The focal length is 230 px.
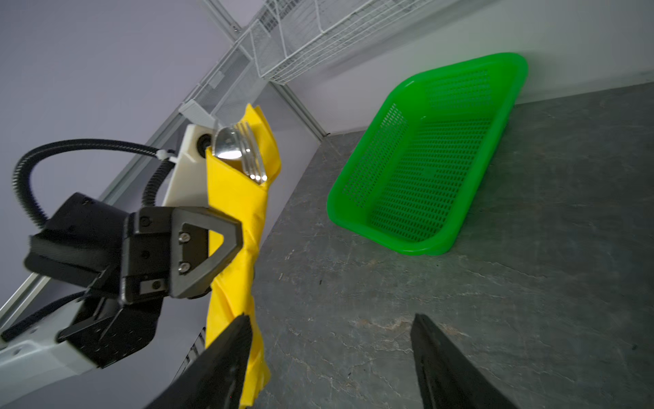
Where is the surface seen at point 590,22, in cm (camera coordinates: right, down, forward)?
(37.4, -23.6, 32.9)

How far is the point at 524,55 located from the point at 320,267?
1.785 feet

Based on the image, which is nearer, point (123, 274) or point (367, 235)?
point (123, 274)

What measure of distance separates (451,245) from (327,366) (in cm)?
28.6

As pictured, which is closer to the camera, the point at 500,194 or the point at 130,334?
the point at 130,334

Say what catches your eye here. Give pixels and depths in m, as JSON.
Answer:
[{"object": "green basket", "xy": [424, 248], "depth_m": 0.304}, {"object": "utensils", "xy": [237, 148], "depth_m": 0.166}, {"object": "rolled yellow napkin", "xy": [237, 198], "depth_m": 0.160}]

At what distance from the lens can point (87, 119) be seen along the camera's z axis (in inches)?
19.72

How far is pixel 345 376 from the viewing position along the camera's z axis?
37.1 centimetres

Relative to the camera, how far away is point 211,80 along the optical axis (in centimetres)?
62.6

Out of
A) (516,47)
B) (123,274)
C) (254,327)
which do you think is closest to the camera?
(254,327)

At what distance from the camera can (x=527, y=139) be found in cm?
39.2

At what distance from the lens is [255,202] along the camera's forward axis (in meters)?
0.15

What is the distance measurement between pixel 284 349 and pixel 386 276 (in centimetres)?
25.6

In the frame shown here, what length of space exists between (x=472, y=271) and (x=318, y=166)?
54.7 cm

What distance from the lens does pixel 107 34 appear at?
0.52m

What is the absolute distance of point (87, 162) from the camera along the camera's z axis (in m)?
0.50

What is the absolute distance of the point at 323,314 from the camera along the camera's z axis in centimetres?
45.9

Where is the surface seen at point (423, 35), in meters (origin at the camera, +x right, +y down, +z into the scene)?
(0.185, -0.304, 0.462)
